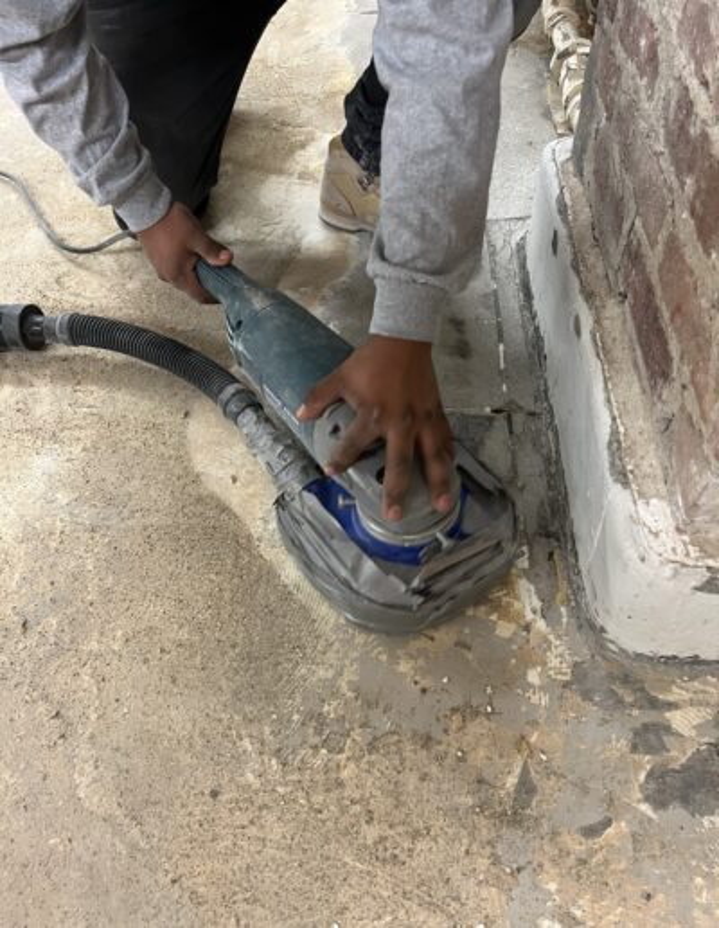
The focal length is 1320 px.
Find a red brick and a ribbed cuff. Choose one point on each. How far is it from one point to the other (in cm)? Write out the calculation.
Red brick: pixel (646, 317), depth ~ 140.7 cm
Ribbed cuff: pixel (407, 310), depth ~ 131.5 cm
Offset in the image plane ~ 25.9 cm
Depth offset = 140.7 - 131.5 = 9.2 cm
Straight-line distance = sqrt(offset in the image plane**2 + depth offset**2) = sqrt(25.9**2 + 9.2**2) = 27.5 cm
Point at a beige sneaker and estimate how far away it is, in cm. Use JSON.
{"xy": [347, 193], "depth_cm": 194.8}
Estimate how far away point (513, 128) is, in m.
2.137
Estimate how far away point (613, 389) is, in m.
1.433
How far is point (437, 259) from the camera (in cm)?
130.6
